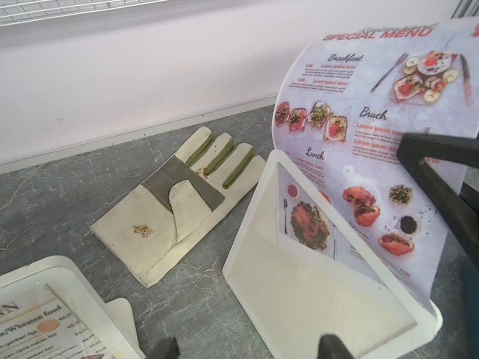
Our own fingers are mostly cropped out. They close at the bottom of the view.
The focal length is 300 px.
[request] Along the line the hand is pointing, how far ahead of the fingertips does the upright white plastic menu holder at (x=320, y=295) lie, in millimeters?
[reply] That'd be 132 mm.
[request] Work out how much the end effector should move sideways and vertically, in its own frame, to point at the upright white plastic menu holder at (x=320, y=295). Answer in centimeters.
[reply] It's 6.9 cm right and 11.3 cm down in the gripper's frame.
